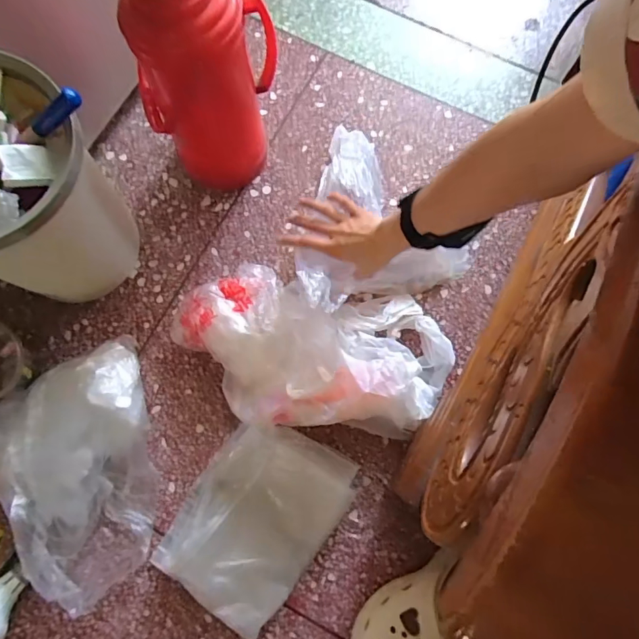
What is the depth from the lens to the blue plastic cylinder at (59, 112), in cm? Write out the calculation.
Opposite edges: (76, 91), (38, 136)
Actual size parallel to the image plane ≈ 6.8 cm
Apparent size = √((76 − 38)² + (136 − 91)²) = 59 px
Focal length ≈ 450 px
Depth = focal length × actual size / apparent size = 450 × 6.8 / 59 = 51.9 cm
